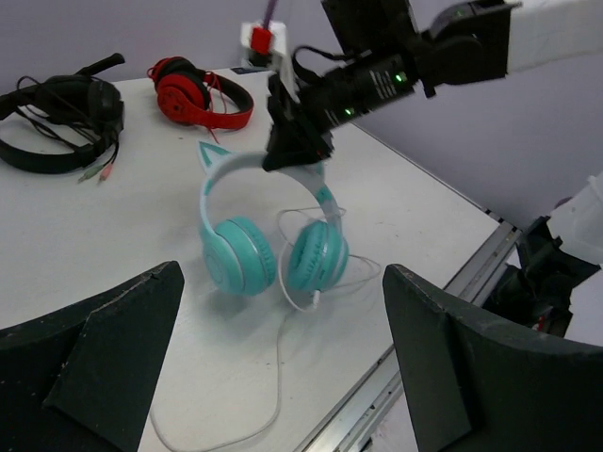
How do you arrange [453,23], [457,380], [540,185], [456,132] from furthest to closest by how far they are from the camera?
[456,132] → [540,185] → [453,23] → [457,380]

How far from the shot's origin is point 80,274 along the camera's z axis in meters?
0.416

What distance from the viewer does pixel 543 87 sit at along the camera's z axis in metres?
0.643

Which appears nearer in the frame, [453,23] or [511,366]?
[511,366]

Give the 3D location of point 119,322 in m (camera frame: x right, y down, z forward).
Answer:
(-0.047, 0.025, 0.099)

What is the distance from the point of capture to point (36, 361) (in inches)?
2.67

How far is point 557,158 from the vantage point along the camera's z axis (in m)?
0.669

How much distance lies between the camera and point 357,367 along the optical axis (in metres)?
0.421

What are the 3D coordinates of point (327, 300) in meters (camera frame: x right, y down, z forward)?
(0.043, 0.092, 0.478)

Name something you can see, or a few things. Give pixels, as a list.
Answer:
- loose cable (280, 378)

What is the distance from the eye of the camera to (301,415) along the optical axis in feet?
1.208

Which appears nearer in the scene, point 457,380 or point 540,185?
point 457,380

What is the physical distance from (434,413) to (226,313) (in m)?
0.356

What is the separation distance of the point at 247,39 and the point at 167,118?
39.5 centimetres

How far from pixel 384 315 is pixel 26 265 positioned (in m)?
0.430

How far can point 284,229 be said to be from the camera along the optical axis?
551mm

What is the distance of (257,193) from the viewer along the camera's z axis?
1.948 feet
